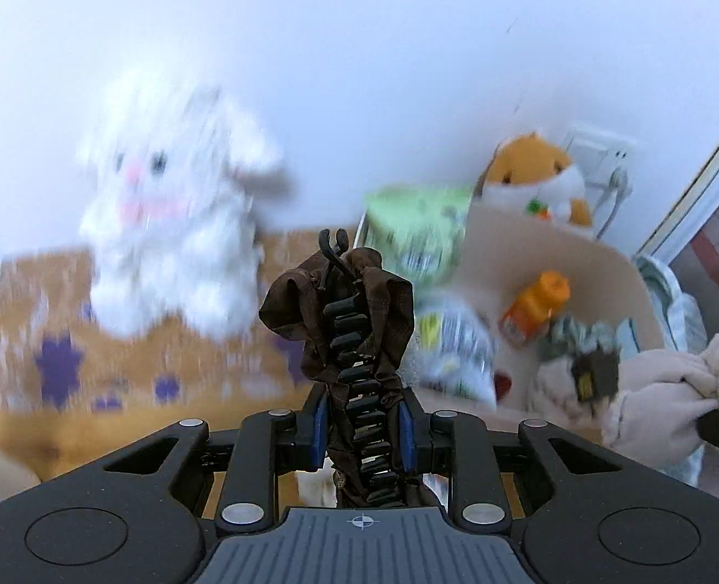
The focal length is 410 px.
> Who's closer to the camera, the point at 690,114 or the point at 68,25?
the point at 68,25
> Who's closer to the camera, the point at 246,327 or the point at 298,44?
the point at 298,44
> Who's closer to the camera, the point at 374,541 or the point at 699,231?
the point at 374,541
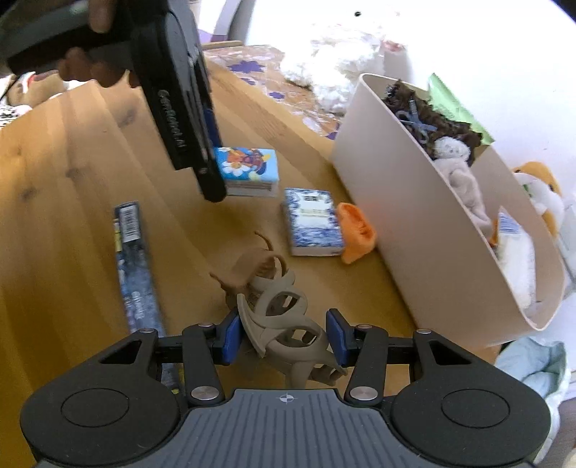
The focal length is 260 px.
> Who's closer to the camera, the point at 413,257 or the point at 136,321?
the point at 136,321
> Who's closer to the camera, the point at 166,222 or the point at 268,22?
the point at 166,222
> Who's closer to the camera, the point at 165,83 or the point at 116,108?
the point at 165,83
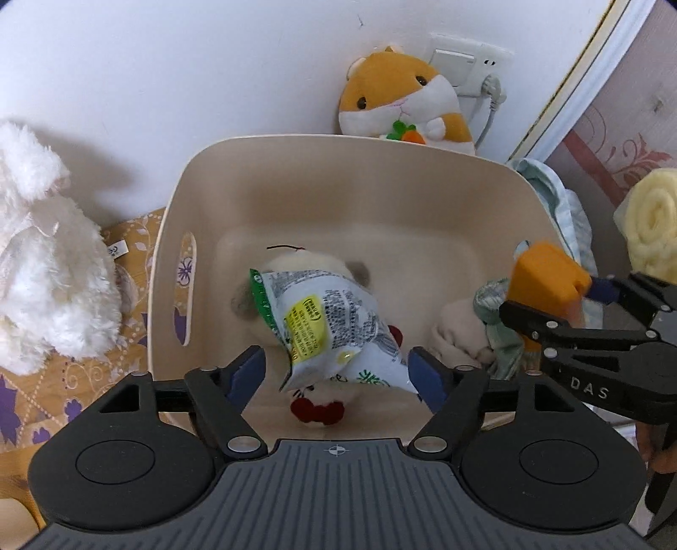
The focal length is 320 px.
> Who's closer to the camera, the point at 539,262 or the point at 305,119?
the point at 539,262
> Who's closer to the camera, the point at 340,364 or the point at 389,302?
the point at 340,364
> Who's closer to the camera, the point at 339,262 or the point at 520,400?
the point at 520,400
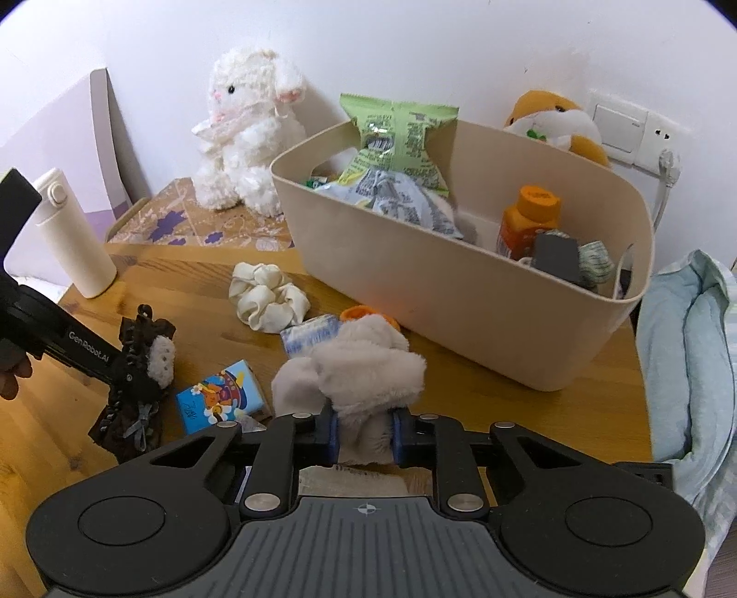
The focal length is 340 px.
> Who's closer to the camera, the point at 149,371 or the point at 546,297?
the point at 546,297
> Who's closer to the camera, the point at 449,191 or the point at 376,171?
the point at 376,171
